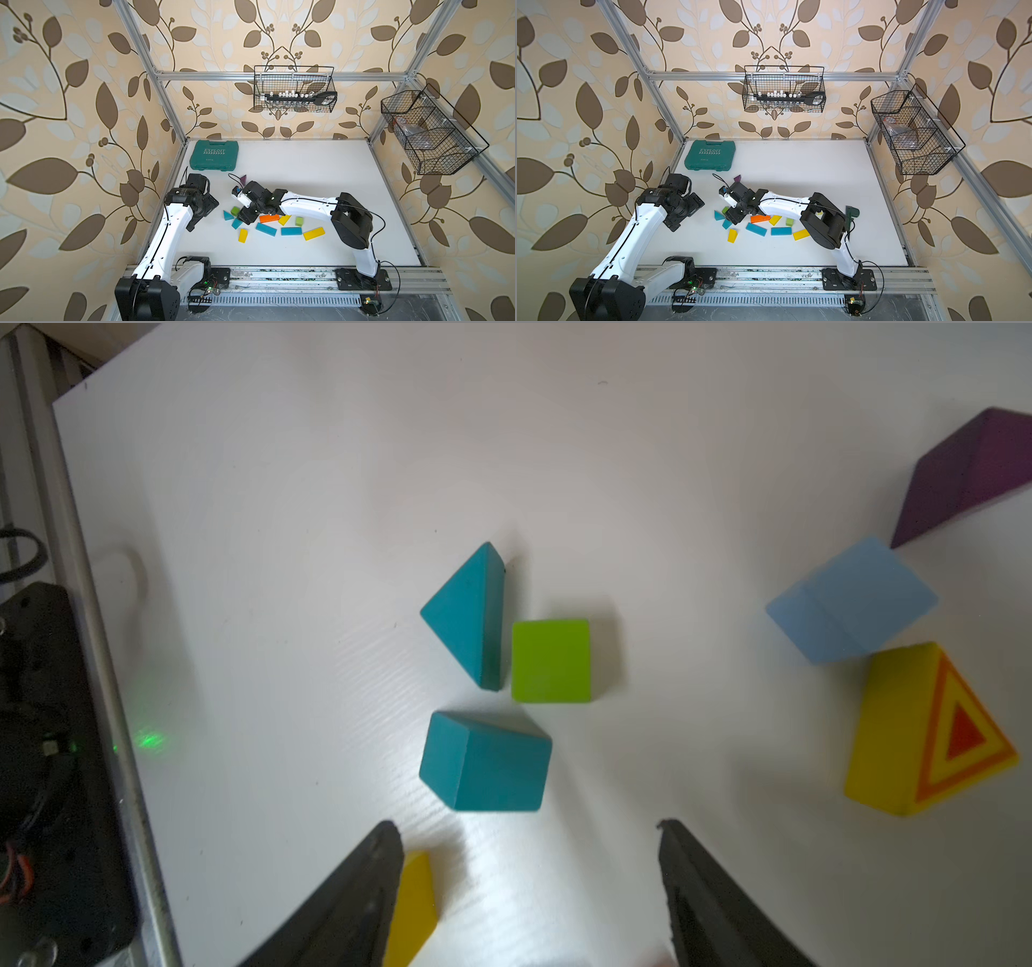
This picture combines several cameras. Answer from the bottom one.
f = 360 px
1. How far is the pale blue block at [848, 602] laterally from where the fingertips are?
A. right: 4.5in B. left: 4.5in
A
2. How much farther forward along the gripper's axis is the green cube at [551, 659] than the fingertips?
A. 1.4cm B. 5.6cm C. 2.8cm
B
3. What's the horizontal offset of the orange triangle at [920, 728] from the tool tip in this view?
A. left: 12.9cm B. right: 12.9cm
B
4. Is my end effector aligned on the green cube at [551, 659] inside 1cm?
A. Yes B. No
B
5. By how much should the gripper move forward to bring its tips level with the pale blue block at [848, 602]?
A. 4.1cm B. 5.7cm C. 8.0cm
B
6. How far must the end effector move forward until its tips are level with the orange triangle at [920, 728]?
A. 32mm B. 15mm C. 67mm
A
